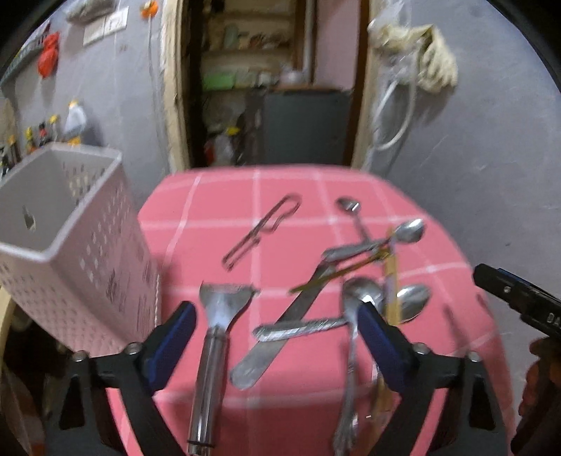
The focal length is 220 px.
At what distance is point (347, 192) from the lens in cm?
32.9

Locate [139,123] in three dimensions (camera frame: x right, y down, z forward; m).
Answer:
(-0.439, -0.385, 0.507)

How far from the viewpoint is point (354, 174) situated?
37.3 centimetres

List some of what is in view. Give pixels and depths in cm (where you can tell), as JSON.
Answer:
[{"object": "white perforated basket", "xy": [70, 246]}, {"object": "flat knife", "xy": [296, 311], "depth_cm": 18.9}, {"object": "pink checked tablecloth", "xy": [288, 196], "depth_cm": 31.4}, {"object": "peeler", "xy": [214, 337], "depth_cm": 15.1}]

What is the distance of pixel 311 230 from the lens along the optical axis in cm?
27.1

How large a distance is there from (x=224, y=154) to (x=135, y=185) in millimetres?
957

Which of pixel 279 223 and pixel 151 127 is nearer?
pixel 279 223

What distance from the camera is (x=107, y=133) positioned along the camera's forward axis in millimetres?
479

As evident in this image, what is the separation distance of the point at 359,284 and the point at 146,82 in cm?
74.9

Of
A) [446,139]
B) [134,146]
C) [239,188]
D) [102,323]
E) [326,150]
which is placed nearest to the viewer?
[102,323]

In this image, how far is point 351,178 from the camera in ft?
1.181

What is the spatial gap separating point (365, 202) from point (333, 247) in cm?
11.6

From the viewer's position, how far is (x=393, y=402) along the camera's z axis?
0.373 feet

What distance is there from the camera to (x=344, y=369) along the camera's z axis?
0.145 m

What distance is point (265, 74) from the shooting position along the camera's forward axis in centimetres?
138.1

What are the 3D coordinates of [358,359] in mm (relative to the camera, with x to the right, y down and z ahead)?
(66, 94, 149)

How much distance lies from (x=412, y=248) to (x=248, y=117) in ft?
4.316

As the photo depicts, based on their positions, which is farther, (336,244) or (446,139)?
(446,139)
